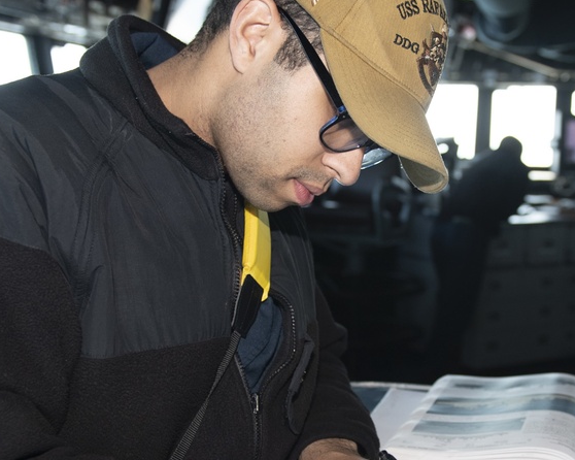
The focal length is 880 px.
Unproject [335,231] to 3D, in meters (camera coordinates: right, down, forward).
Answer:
(0.25, 0.01, 4.62)

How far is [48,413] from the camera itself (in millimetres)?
807

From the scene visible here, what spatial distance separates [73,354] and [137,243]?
0.13m

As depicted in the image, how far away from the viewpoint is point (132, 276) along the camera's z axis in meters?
0.89

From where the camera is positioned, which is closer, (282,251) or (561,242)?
(282,251)

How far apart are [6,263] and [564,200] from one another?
22.3ft

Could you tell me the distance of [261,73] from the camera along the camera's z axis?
960 millimetres

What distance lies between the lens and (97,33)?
19.2 feet

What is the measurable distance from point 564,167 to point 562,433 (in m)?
7.07

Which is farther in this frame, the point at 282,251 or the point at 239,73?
the point at 282,251

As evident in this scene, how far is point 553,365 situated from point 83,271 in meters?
4.55

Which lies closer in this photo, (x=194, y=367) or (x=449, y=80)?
(x=194, y=367)

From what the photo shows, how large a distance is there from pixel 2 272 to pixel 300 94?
0.36m

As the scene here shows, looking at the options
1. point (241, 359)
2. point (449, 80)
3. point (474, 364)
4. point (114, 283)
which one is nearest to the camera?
point (114, 283)

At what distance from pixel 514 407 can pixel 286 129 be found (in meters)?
0.59

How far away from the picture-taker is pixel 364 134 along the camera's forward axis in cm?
94

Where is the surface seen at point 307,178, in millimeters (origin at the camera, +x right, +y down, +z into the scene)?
(23, -57, 1010)

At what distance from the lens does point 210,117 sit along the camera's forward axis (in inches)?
40.5

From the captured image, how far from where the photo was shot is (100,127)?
0.94 metres

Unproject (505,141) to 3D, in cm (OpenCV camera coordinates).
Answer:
(115, -47, 467)

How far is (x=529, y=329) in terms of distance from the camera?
496cm

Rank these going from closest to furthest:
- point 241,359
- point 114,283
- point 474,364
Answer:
point 114,283 < point 241,359 < point 474,364

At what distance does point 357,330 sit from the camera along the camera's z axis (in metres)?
5.17
